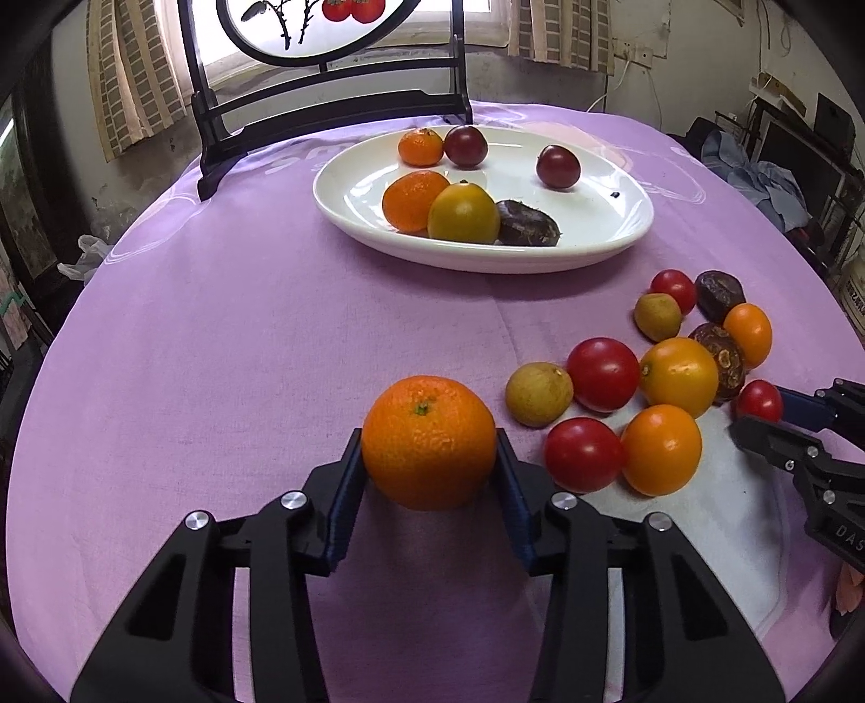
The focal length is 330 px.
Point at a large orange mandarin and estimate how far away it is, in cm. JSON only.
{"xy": [427, 438], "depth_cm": 9.1}
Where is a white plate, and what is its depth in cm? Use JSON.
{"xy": [599, 223], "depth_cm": 20.9}
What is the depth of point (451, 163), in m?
0.28
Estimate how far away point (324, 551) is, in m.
0.07
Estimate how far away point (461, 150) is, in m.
0.25
